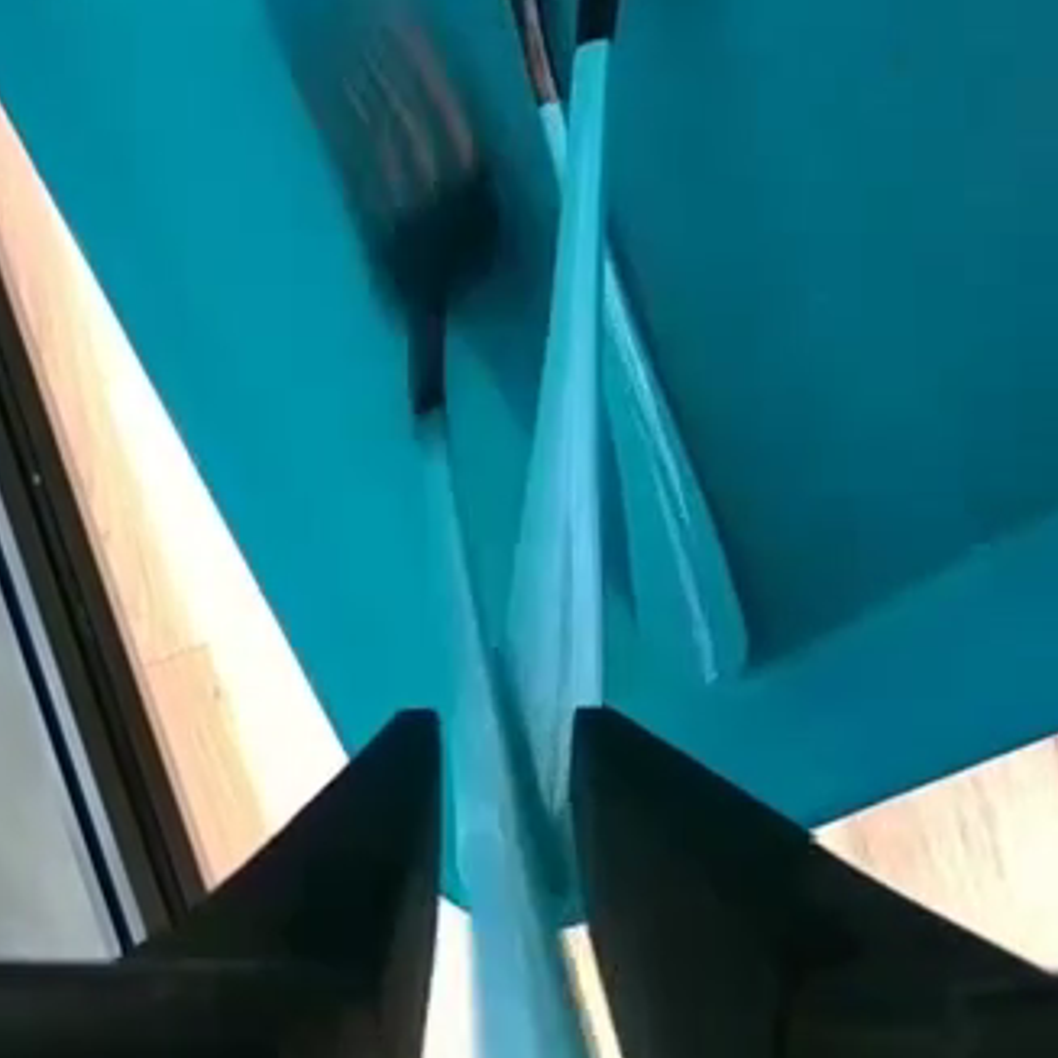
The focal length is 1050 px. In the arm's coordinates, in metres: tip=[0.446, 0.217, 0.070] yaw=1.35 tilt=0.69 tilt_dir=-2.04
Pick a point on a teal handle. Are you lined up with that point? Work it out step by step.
Teal handle: pixel (558, 590)
Where the gripper would land if it went straight down: (523, 739)
Gap right in the picture ≈ 0.000 m
Gap up in the picture ≈ 0.014 m
Picture right, in the arm's axes = (cos(yaw), sin(yaw)) = (cos(1.35), sin(1.35)) = (0.219, 0.976)
Picture up, in the arm's axes = (-sin(yaw), cos(yaw)) = (-0.976, 0.219)
Move = gap right × picture right + gap up × picture up = 0.000 × (0.219, 0.976) + 0.014 × (-0.976, 0.219) = (-0.014, 0.003) m
Target = tip + move = (0.446, 0.217) + (-0.014, 0.003) = (0.432, 0.220) m
Distance to move = √((-0.014)² + 0.003²) = 0.014 m
Lined up (within 0.02 m)? 0.014 < 0.02, so yes
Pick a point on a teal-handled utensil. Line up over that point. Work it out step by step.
Teal-handled utensil: pixel (554, 461)
Where the gripper would land if it went straight down: (523, 739)
Gap right in the picture ≈ -0.004 m
Gap up in the picture ≈ 0.029 m
Picture right, in the arm's axes = (cos(yaw), sin(yaw)) = (cos(1.35), sin(1.35)) = (0.219, 0.976)
Picture up, in the arm's axes = (-sin(yaw), cos(yaw)) = (-0.976, 0.219)
Move = gap right × picture right + gap up × picture up = -0.004 × (0.219, 0.976) + 0.029 × (-0.976, 0.219) = (-0.029, 0.002) m
Target = tip + move = (0.446, 0.217) + (-0.029, 0.002) = (0.417, 0.219) m
Distance to move = √((-0.029)² + 0.002²) = 0.029 m
Lined up already (within 0.02 m)? 0.029 ≥ 0.02, so no
